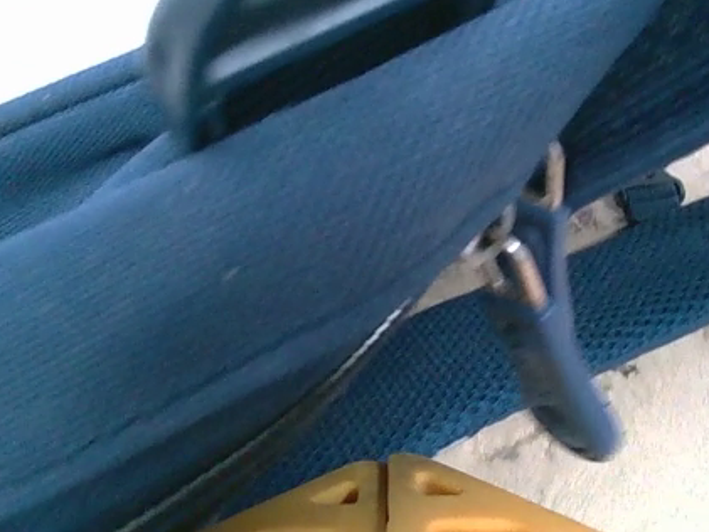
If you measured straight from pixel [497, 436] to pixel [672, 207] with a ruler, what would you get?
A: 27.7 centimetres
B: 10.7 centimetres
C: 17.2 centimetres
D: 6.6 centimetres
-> B
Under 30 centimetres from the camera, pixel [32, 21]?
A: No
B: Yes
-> A
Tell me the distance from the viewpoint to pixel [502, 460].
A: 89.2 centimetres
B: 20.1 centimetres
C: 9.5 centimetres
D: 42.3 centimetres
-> B
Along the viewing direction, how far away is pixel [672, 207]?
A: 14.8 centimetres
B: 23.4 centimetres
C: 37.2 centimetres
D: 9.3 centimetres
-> B
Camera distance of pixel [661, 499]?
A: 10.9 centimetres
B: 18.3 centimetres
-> B
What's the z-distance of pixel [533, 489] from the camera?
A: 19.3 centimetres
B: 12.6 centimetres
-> A
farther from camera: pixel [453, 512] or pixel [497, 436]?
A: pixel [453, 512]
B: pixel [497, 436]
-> B
